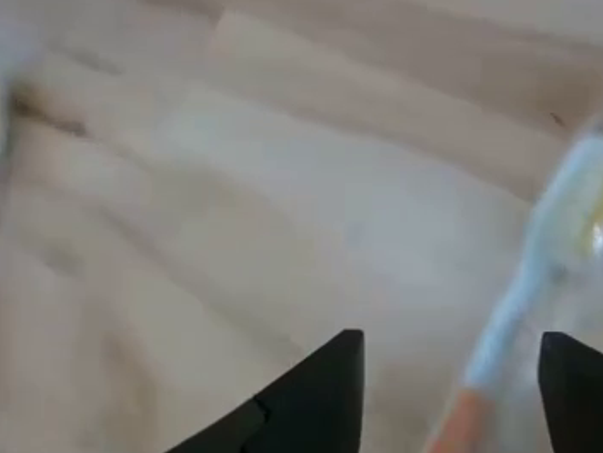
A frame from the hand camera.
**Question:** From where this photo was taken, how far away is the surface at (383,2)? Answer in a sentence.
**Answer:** Seen from the camera, the surface at (383,2) lies at a depth of 15.2 centimeters.

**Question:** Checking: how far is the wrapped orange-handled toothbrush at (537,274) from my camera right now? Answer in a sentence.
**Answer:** Relative to the camera, the wrapped orange-handled toothbrush at (537,274) sits at a depth of 12.4 centimeters.

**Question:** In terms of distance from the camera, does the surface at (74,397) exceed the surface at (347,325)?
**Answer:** yes

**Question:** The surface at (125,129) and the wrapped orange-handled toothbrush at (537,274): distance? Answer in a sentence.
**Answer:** Measured point to point, the surface at (125,129) and the wrapped orange-handled toothbrush at (537,274) are 12.1 centimeters apart.

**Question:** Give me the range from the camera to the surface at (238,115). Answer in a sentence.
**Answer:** The distance between the camera and the surface at (238,115) comes out to 15.9 centimeters.

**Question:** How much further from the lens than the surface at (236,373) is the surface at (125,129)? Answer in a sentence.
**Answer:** The surface at (125,129) is more remote from the camera than the surface at (236,373) by 2.6 centimeters.

